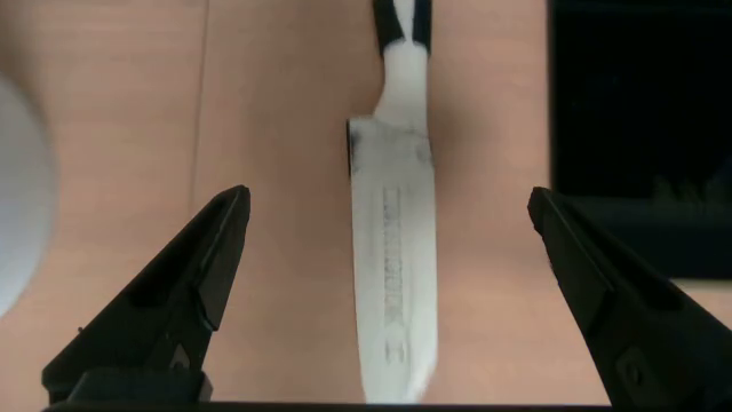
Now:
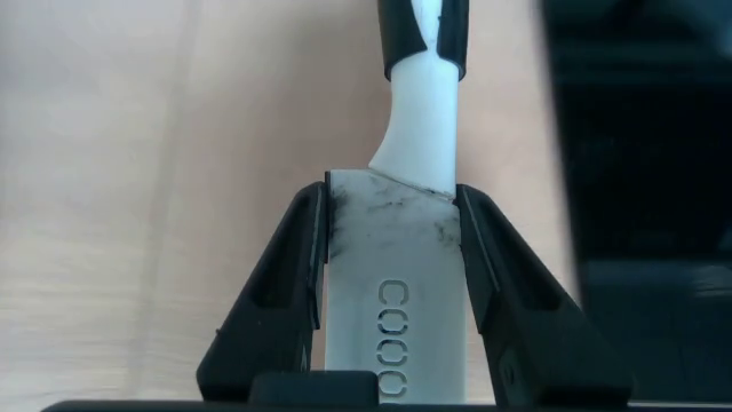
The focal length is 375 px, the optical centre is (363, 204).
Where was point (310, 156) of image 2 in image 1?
[325, 71]
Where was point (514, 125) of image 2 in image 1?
[511, 47]
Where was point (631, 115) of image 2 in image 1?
[620, 40]
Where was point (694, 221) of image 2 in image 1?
[659, 139]
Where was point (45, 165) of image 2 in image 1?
[83, 73]
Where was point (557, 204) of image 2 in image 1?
[543, 120]
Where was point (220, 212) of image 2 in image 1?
[246, 120]
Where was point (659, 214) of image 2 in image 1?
[630, 132]
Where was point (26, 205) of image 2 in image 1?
[72, 110]
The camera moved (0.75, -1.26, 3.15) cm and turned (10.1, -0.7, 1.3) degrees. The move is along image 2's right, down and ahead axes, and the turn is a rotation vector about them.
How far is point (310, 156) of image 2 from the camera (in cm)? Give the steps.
In image 1: (325, 71)
Lens distortion: small
With the camera's turn undone = (325, 71) rotated by (-10.1, 0.7, -1.3) degrees = (329, 143)
Parallax in x = 329 - 310 = 19 px
Pixels from centre = 329 - 363 = -34 px
Depth = (focal length * move right - pixels from centre * move ahead) / parallax = (375 * 0.75 - (-34) * 3.15) / 19 = (281.25 - (-107.1)) / 19 = 388.35 / 19 = 20.4 cm
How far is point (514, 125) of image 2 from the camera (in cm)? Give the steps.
In image 1: (511, 47)
Lens distortion: small
With the camera's turn undone = (511, 47) rotated by (-10.1, 0.7, -1.3) degrees = (505, 116)
Parallax in x = 505 - 514 = -9 px, too small to triangulate
Estimated depth ≈ 20.7 cm
